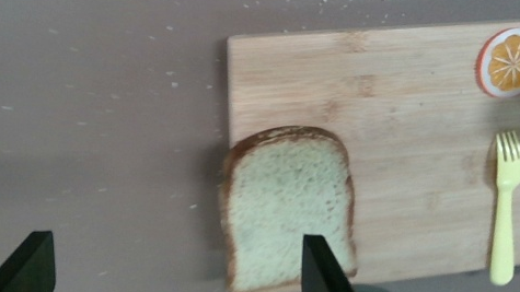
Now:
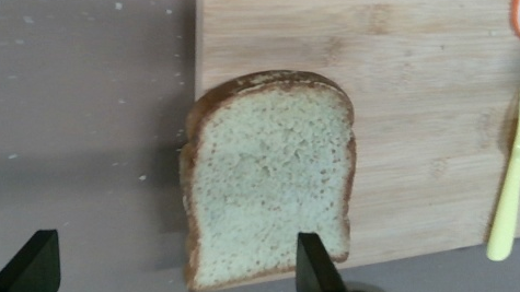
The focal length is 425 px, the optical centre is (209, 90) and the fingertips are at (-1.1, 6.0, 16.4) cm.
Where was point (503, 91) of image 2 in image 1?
[481, 137]
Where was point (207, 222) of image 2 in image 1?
[240, 240]
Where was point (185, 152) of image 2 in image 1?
[222, 187]
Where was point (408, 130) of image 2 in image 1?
[401, 170]
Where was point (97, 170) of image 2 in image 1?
[160, 200]
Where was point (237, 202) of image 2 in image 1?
[262, 225]
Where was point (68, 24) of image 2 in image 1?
[140, 98]
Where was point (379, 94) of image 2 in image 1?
[372, 142]
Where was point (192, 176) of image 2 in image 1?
[227, 205]
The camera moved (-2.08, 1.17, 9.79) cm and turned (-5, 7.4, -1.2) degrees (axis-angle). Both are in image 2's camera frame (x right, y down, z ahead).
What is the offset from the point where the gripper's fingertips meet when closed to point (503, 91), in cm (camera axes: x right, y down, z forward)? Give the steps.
Same point in image 1: (481, 137)
Lens distortion: small
With the camera's turn undone = (481, 137) rotated by (5, -7.4, 1.2) degrees = (407, 102)
Disparity in x = 407 - 503 = -96 px
Pixels from centre = 407 - 209 = 198 px
Depth = (focal length × move right - pixels from centre × move ahead) / disparity = (425 × (-2.08) - 198 × 9.79) / (-96) = (-884 - 1938.42) / (-96) = -2822.42 / (-96) = 29.4 cm
Right of the camera ≈ 20.6 cm
Down from the camera ≈ 0.1 cm
From the fingertips = (right, down, depth) - fingertips = (20.6, 0.1, 29.4) - (-1.1, 6.0, 16.4) = (21.7, -5.9, 13.0) cm
If I closed now, would that point be between the fingertips? no
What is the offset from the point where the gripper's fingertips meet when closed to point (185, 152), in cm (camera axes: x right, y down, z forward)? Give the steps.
Same point in image 1: (222, 187)
Lens distortion: small
With the camera's turn undone = (222, 187) rotated by (5, -7.4, 1.2) degrees = (166, 149)
Disparity in x = 166 - 185 = -19 px
Pixels from centre = 166 - 209 = -43 px
Depth = (focal length × move right - pixels from centre × move ahead) / disparity = (425 × (-2.08) - (-43) × 9.79) / (-19) = (-884 - (-420.97)) / (-19) = -463.03 / (-19) = 24.4 cm
Right of the camera = (x - centre x) × depth / focal length = (185 - 209) × 24.4 / 425 = -1.4 cm
Down from the camera = (y - centre y) × depth / focal length = (152 - 90) × 24.4 / 425 = 3.6 cm
From the fingertips = (right, down, depth) - fingertips = (-1.4, 3.6, 24.4) - (-1.1, 6.0, 16.4) = (-0.3, -2.4, 8.0) cm
If I closed now, would that point be between the fingertips? no
